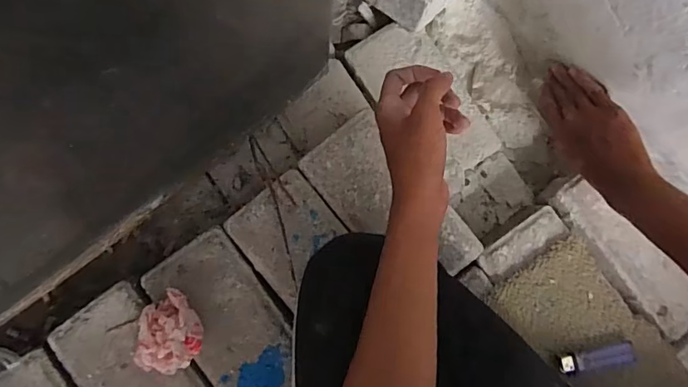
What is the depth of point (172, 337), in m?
0.46
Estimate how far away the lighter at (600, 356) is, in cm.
51.4
